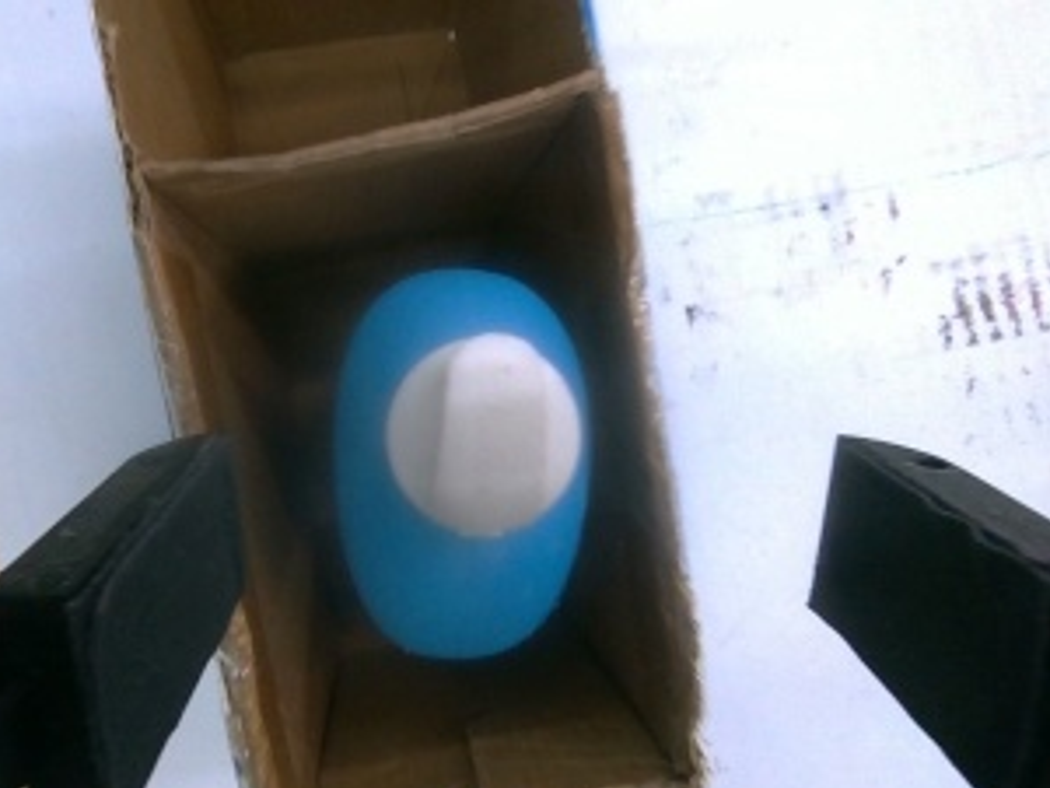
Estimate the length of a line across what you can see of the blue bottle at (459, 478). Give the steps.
True size ~ 8.0 cm
Opposite edges: (451, 656), (469, 275)
Apparent size = sqrt((469 - 451)**2 + (656 - 275)**2) = 381 px
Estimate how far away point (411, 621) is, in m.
0.154
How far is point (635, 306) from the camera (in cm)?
15.6
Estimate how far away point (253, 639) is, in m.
0.167
